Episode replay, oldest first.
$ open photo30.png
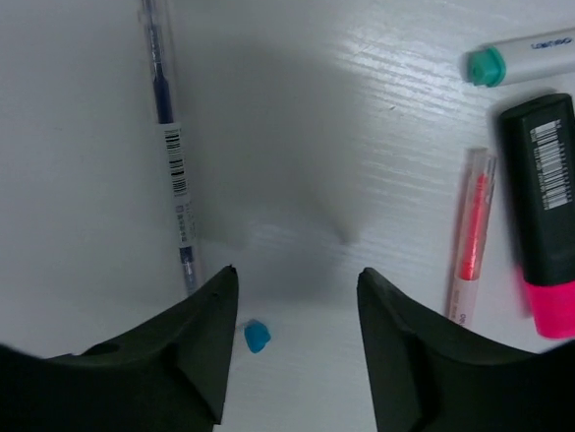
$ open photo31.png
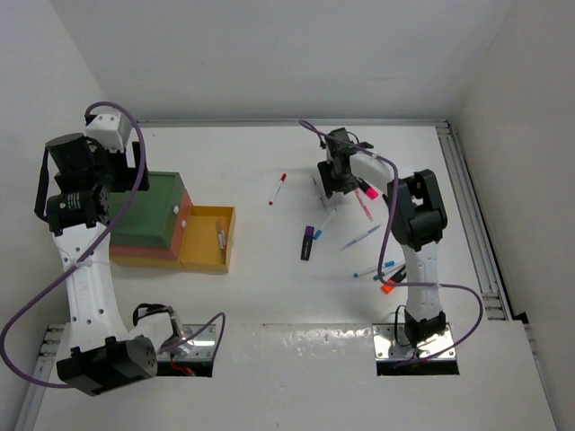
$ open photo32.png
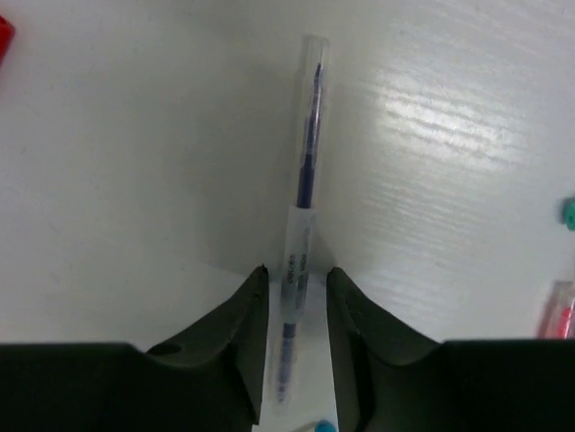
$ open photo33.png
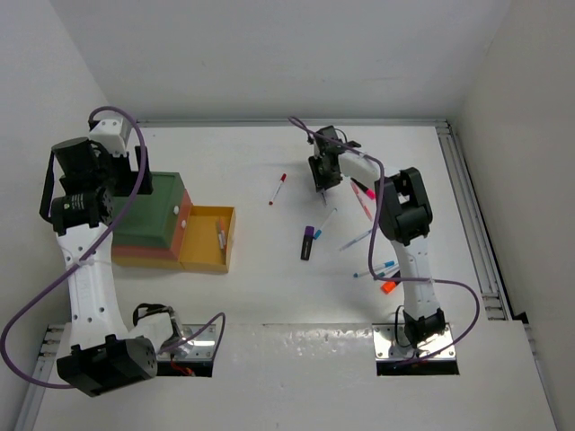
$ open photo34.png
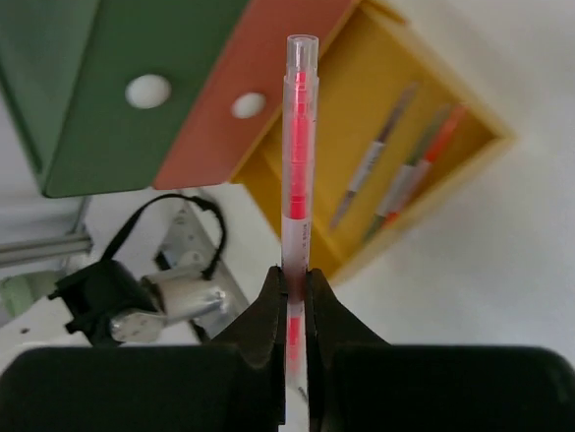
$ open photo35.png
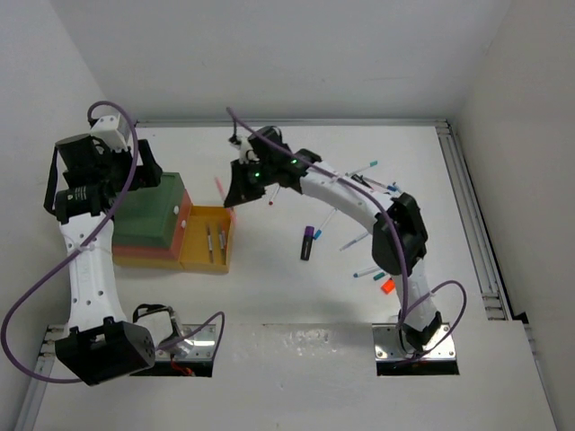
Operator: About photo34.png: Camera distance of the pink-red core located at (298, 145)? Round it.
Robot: approximately 11 centimeters
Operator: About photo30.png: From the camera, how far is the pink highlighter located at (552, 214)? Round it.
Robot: approximately 14 centimeters
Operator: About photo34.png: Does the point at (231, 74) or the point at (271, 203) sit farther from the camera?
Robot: the point at (271, 203)
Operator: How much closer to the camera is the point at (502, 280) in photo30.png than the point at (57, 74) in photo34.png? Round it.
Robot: 4 centimeters
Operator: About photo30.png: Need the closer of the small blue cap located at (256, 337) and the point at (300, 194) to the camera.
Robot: the point at (300, 194)
